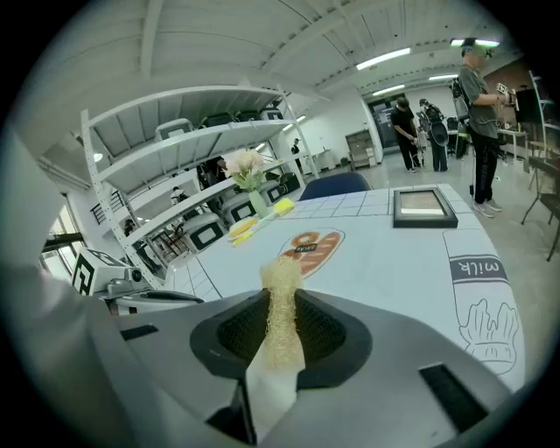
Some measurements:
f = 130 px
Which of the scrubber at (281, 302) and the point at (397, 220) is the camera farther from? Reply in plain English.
Probably the point at (397, 220).
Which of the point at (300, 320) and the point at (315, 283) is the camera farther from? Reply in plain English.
Probably the point at (315, 283).
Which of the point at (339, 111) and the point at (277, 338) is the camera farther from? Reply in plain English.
Probably the point at (339, 111).
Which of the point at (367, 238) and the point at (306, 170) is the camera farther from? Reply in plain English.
Probably the point at (306, 170).
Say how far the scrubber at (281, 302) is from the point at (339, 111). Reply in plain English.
My estimate is 210.9 inches.
